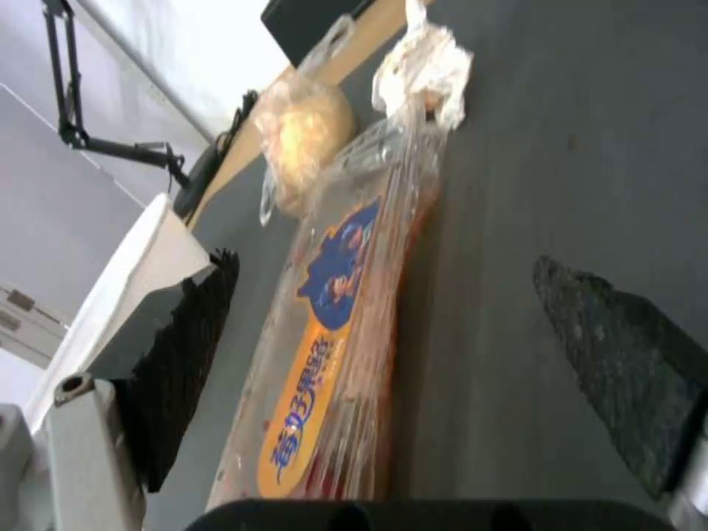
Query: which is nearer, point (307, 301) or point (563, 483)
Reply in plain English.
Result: Point (563, 483) is closer to the camera.
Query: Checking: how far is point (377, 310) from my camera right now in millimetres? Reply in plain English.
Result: Point (377, 310) sits about 174 millimetres away.
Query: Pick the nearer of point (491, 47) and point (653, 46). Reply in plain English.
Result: The nearer one is point (653, 46).
